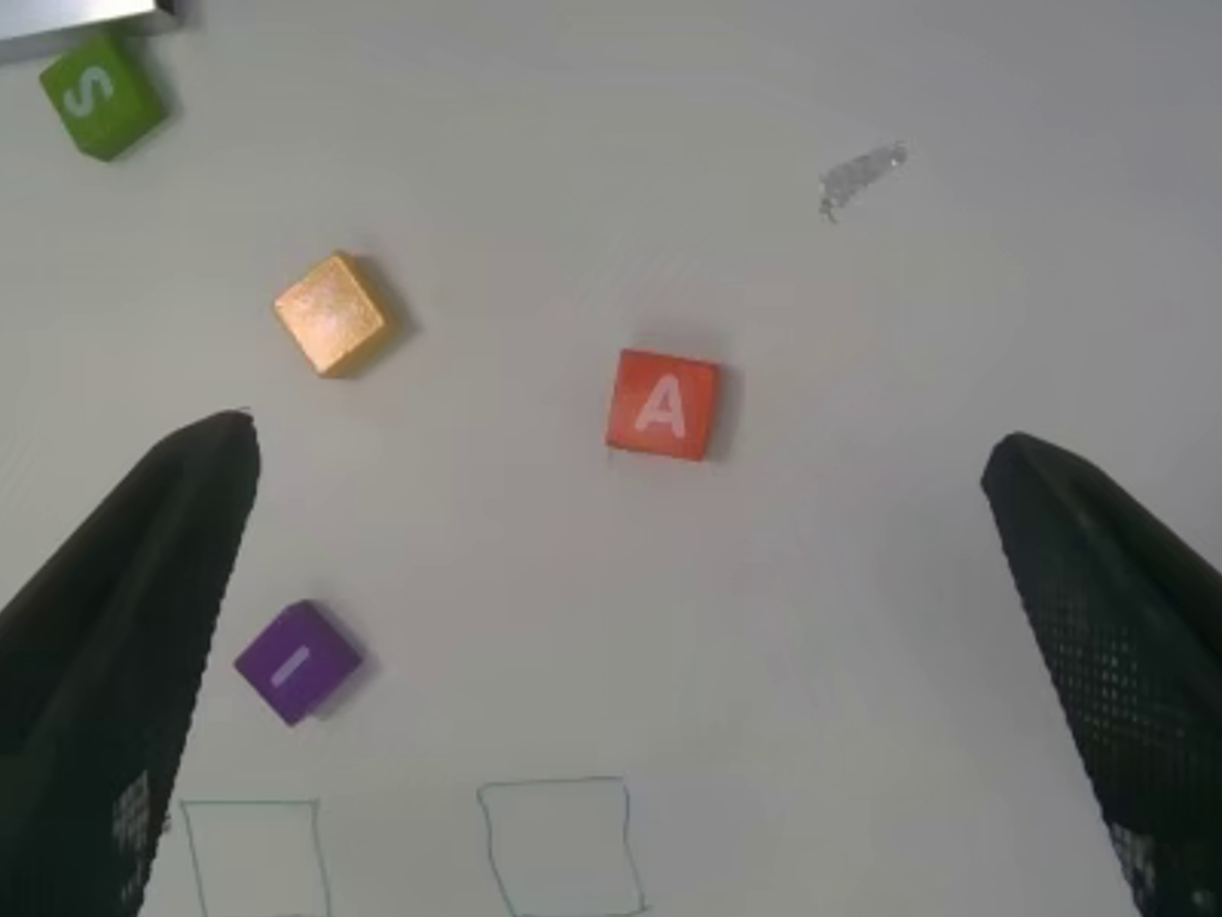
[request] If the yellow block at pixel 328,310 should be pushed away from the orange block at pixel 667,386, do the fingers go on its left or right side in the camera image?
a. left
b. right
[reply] b
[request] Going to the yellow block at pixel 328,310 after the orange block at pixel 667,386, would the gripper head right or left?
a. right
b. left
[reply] b
